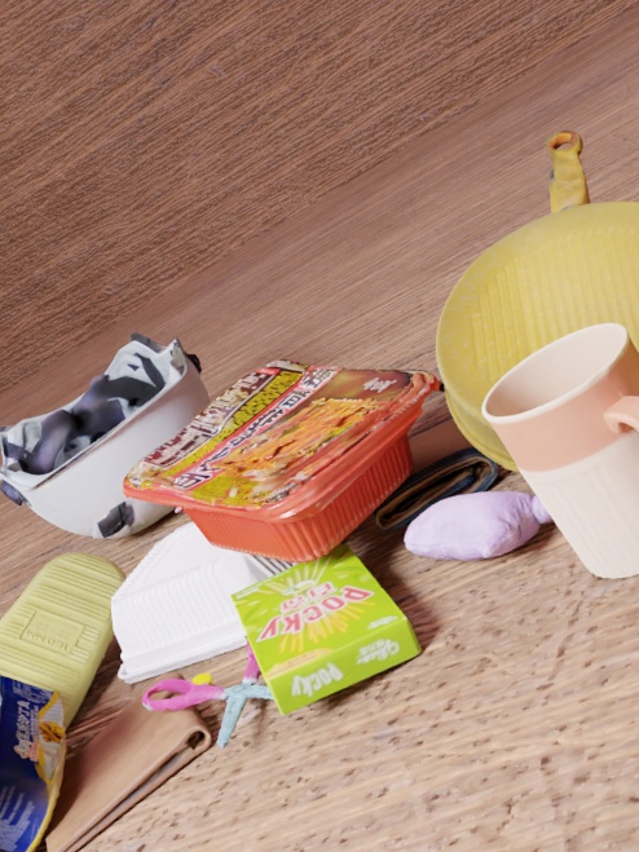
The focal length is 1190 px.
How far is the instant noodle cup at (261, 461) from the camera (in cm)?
78.7
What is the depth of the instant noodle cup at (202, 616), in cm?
86.8
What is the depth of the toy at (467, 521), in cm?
70.8
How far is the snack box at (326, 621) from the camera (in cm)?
71.4
